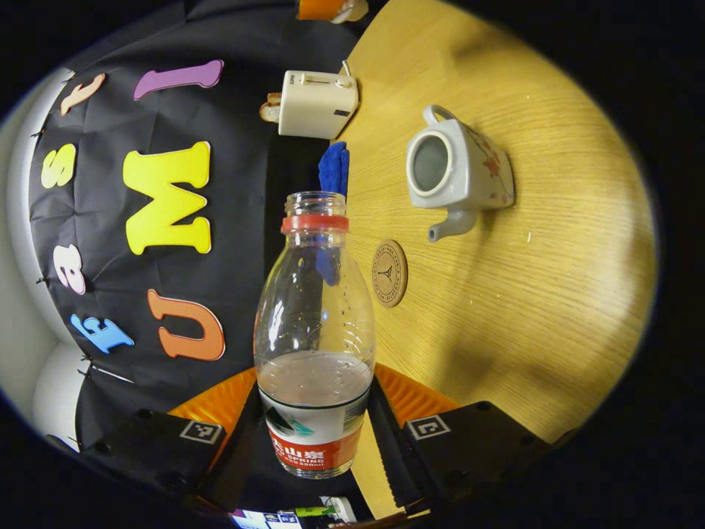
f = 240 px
**Tell me the distance from the camera to point 279,322. Give it in m. Just the number.**
0.088

**Seen from the camera, which is farther off, point 378,373 or point 255,101?**
point 255,101

**From this vantage point, how far off is point 217,397, in m? Just the number.**
0.081

**What is the depth value of point 241,242, in m? Just the number.**
0.524

**In this picture, how far from the camera is point 145,377, in m? Just the number.**
0.519

**Camera distance of point 178,230, in m? Just the number.**
0.466

